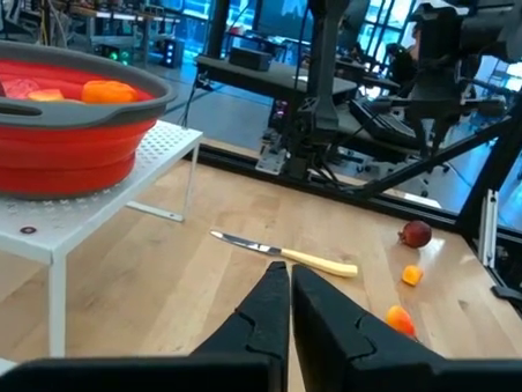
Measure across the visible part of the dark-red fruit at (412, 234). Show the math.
Actual size ≈ 5.2 cm
Endpoints: (399, 234), (431, 234)
Size in the image = 431 - 399 = 32 px
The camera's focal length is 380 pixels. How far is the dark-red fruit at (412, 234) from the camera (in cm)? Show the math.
Distance = focal length × actual size / size in the image = 380 × 5.2 / 32 = 61.8 cm
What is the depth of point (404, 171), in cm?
72.6
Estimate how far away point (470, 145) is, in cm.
68.4
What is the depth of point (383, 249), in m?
0.626
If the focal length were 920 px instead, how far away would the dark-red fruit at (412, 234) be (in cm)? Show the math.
Distance = focal length × actual size / size in the image = 920 × 5.2 / 32 = 149.5 cm
